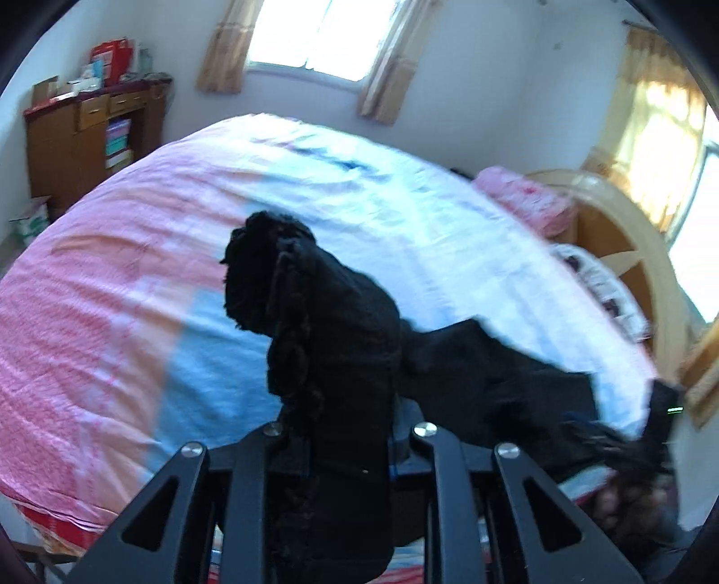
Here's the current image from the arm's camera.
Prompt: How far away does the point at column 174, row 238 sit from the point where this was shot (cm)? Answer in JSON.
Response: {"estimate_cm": 25.2}

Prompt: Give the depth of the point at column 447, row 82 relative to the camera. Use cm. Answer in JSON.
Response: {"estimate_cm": 160.4}

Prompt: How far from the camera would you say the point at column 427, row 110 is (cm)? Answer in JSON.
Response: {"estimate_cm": 178.7}

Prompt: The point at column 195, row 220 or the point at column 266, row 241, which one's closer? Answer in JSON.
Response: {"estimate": "point at column 266, row 241"}

